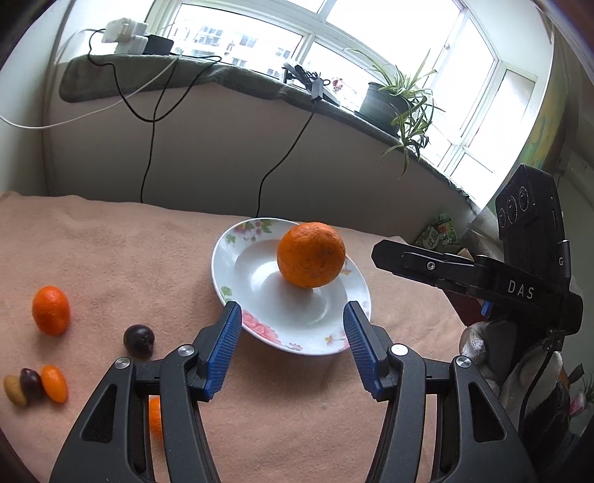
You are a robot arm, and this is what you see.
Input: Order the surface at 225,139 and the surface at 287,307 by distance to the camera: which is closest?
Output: surface at 287,307
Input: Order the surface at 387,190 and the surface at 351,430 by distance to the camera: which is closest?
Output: surface at 351,430
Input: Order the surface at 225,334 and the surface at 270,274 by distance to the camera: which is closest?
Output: surface at 225,334
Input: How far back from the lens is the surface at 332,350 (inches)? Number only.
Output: 7.0
